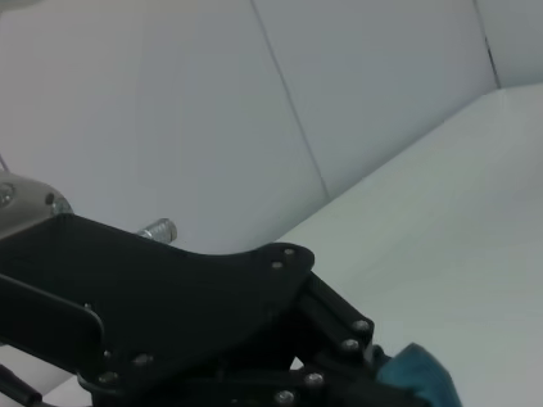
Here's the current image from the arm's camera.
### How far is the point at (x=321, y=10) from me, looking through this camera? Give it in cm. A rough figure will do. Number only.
108

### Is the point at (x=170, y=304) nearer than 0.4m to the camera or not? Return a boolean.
True

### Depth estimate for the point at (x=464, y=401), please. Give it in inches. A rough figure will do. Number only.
22

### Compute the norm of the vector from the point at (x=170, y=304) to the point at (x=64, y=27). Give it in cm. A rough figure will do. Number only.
72

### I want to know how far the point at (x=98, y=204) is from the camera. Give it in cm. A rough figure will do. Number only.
93

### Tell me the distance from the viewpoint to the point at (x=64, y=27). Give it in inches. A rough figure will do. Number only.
35

